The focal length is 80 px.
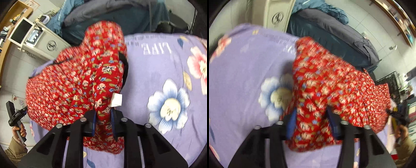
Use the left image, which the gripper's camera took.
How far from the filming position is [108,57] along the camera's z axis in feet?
0.401

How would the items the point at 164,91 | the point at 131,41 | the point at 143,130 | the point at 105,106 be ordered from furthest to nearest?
1. the point at 131,41
2. the point at 164,91
3. the point at 105,106
4. the point at 143,130

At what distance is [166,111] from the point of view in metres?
0.155

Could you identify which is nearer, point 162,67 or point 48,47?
point 162,67

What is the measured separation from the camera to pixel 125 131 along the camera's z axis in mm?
63

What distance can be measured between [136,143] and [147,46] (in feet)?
0.914

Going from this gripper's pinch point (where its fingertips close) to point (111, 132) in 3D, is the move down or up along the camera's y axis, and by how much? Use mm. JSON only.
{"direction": "down", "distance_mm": 39}

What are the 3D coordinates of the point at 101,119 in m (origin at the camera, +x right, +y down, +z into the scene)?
(-0.002, 0.046, 0.100)

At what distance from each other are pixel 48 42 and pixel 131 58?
1.039 meters

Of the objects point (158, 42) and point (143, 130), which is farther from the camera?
point (158, 42)

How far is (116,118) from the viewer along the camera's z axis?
0.084 metres

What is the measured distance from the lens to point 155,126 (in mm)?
159

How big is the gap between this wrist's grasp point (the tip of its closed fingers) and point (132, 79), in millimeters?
135

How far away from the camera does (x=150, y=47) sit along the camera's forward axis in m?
0.211

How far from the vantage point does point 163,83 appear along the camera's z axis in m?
0.174

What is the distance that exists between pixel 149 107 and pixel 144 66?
12.1 cm

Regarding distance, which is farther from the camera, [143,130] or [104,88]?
[104,88]

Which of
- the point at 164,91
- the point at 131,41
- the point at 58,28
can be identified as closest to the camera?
the point at 164,91

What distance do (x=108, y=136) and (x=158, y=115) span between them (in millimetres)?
150

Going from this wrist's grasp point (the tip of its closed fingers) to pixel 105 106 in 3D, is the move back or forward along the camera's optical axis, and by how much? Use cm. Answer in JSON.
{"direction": "back", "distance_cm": 3.0}

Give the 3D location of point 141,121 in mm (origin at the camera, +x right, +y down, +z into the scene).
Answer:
(105, 100, 180)

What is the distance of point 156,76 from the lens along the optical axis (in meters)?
0.188

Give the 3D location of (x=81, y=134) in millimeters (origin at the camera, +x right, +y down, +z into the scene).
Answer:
(-19, 44, 59)

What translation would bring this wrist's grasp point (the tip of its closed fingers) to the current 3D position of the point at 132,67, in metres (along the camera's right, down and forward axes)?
(0.089, -0.091, 0.096)

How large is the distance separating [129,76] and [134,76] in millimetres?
15

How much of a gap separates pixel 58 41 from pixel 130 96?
1139 millimetres

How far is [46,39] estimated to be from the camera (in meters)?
0.673
